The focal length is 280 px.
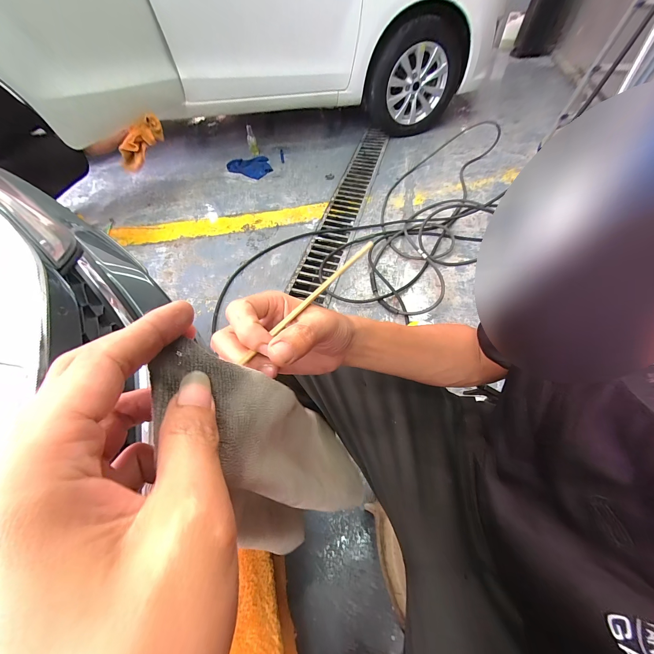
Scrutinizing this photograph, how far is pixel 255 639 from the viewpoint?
27.8 centimetres

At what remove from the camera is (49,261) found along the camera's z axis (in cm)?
34.0

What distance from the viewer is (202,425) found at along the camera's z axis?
125mm

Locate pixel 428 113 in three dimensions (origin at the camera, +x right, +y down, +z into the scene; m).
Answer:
(0.683, -1.443, 1.860)

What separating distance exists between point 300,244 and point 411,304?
23.75 inches

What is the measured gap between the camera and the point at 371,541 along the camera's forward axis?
27.35 inches

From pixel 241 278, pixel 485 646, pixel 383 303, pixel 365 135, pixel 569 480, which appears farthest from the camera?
pixel 365 135

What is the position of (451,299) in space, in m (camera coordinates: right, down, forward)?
(0.490, -0.106, 1.081)

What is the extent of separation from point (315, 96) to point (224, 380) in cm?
216.1

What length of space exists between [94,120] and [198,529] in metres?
2.013

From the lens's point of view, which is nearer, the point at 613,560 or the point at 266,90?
the point at 613,560

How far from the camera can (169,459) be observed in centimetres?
10.8

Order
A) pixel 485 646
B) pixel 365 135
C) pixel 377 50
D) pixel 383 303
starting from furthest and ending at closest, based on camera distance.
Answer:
pixel 365 135
pixel 377 50
pixel 383 303
pixel 485 646

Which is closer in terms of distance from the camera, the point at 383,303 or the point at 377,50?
the point at 383,303

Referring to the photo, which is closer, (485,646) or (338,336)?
(338,336)

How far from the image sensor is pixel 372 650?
575mm

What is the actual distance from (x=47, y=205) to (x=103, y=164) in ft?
5.533

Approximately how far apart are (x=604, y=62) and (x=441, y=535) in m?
1.895

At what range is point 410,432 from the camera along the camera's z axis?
39.4 cm

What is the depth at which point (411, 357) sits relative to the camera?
1.117 feet

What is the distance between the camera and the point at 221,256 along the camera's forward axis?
1.305 meters

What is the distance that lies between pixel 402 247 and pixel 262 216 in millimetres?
751

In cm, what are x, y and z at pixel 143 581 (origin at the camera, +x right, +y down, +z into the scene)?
(-5.1, 7.1, 7.7)
